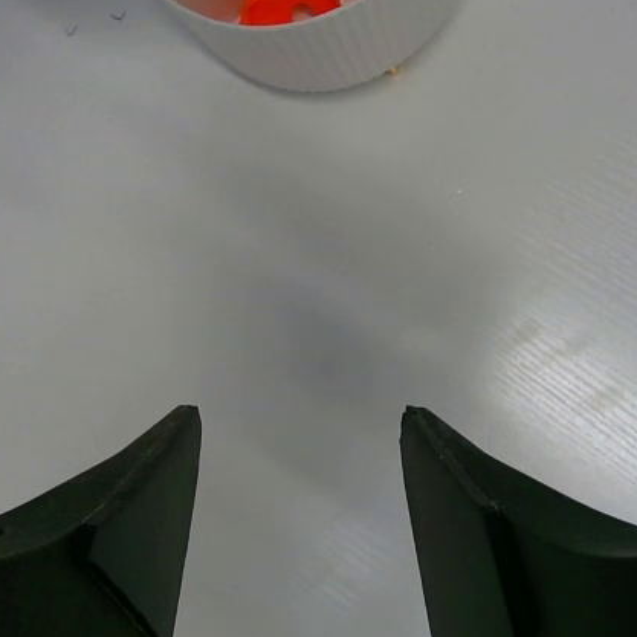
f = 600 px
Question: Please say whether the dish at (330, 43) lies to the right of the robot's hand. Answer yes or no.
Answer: yes

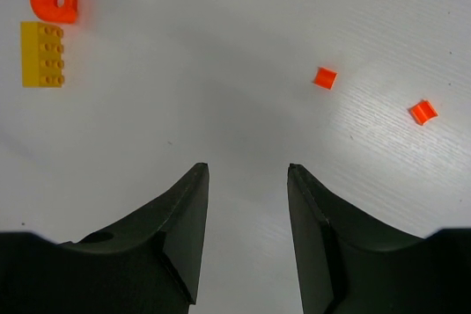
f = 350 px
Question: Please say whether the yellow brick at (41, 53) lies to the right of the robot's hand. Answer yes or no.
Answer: no

